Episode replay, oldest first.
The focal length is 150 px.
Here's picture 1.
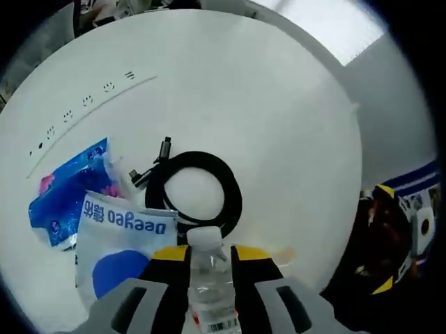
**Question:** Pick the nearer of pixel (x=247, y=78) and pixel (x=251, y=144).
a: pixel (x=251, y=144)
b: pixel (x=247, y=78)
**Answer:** a

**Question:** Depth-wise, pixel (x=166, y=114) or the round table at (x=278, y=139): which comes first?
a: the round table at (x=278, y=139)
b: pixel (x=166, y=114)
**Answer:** b

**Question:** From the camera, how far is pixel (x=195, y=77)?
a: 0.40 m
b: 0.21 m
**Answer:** b

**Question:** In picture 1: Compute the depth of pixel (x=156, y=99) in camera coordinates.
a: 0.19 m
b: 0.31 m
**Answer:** a

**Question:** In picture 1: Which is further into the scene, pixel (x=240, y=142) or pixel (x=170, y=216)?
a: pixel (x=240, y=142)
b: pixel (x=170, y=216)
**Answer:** a

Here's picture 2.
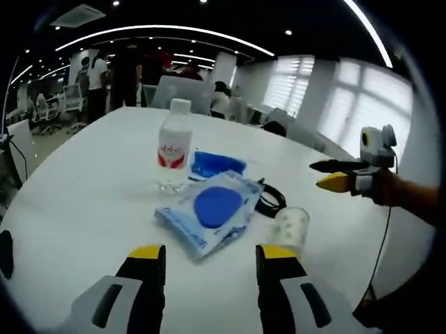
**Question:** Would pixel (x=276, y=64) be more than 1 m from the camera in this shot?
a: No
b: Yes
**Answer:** b

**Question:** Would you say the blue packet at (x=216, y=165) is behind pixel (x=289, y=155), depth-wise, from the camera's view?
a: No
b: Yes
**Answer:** a

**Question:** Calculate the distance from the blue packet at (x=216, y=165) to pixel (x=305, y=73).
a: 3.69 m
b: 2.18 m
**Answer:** a

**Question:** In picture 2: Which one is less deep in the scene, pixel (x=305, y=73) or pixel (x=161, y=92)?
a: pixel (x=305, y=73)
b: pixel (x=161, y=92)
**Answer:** b

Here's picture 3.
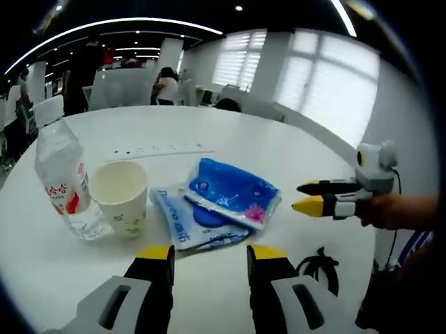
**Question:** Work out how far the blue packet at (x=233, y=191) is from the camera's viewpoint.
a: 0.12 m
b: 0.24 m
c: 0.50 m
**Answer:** b

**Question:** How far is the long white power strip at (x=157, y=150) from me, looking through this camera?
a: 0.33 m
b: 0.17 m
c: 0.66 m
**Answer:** a

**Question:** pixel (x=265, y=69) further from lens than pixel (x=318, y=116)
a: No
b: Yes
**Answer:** b

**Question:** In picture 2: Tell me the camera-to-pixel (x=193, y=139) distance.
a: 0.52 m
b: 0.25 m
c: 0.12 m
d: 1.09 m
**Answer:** a

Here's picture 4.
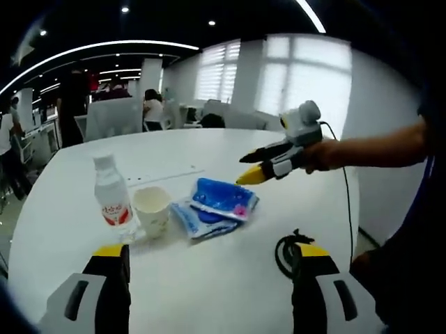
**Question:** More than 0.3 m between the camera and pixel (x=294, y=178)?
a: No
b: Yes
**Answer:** b

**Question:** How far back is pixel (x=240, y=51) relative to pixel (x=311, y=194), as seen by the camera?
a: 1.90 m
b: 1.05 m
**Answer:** a

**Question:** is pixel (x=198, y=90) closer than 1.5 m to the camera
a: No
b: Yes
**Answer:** a

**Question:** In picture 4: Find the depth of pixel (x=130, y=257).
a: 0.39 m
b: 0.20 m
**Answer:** b

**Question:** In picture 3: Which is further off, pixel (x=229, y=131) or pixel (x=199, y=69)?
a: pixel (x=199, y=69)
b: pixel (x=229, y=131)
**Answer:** a

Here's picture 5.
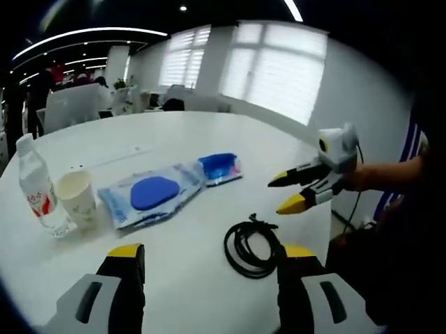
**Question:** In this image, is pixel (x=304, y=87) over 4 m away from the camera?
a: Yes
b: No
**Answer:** b

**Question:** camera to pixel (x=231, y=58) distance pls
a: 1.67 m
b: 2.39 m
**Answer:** b

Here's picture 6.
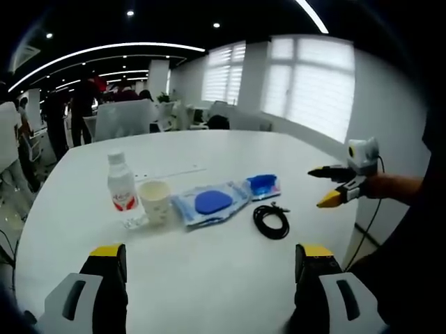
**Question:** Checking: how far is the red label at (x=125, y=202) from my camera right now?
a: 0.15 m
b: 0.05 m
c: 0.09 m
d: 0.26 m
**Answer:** d

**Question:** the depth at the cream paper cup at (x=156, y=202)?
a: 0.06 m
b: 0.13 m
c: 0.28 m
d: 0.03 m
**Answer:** c

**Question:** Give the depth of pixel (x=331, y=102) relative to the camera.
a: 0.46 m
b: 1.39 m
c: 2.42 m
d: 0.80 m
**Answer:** b

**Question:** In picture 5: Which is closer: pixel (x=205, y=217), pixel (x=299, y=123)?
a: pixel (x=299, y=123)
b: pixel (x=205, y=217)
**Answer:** b

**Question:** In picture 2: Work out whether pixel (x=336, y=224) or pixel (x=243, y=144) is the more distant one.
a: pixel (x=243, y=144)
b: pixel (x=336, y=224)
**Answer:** a

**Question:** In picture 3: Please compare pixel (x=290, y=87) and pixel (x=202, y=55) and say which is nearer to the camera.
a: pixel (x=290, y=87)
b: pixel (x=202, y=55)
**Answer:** a

